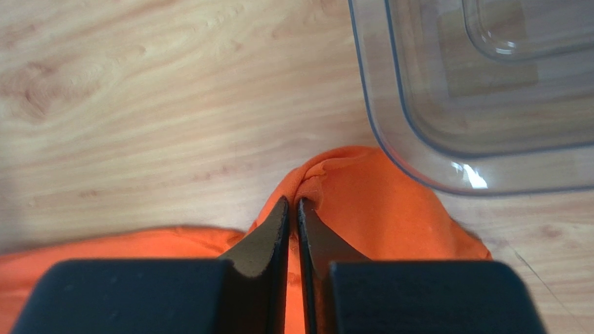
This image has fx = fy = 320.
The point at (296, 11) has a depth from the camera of 0.222 metres.
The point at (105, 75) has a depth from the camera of 0.278 metres.
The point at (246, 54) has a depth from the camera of 0.237 metres.
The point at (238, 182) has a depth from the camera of 0.253 metres.
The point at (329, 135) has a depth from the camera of 0.226 metres.
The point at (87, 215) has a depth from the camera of 0.306 metres.
